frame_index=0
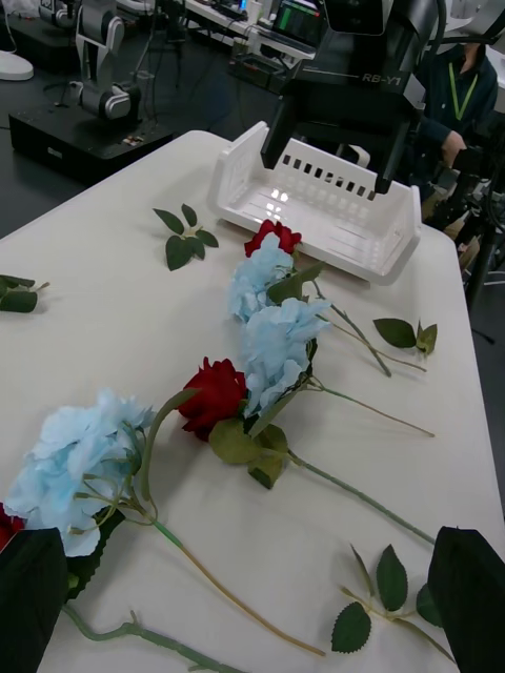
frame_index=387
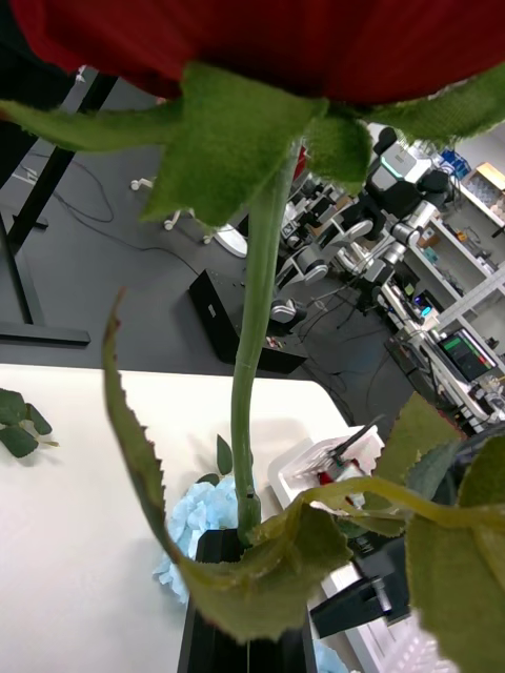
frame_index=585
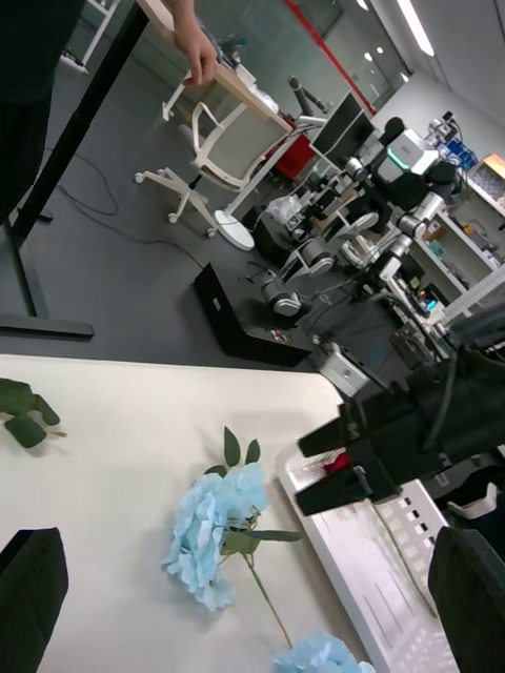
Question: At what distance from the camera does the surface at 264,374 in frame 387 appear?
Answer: 102.8 inches.

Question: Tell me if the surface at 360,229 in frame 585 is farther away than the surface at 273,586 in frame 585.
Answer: Yes.

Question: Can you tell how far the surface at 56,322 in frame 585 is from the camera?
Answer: 63.0 inches.

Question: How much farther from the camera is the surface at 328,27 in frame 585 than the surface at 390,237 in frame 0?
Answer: 186.9 inches.

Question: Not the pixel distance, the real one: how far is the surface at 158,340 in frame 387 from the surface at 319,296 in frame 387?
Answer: 101.2 inches.

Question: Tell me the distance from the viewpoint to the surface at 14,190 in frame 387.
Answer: 79.9 inches.

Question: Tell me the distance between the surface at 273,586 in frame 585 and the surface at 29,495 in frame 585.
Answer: 12.8 inches.

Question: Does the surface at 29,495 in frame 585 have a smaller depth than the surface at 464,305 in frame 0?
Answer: Yes.

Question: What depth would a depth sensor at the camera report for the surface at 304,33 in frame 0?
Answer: 108.3 inches.

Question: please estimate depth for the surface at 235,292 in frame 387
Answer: 104.1 inches.

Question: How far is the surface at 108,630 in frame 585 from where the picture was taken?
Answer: 14.7 inches.

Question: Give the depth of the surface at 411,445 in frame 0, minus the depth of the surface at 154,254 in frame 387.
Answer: -83.8 inches.

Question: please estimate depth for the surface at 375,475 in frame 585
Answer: 13.7 inches.

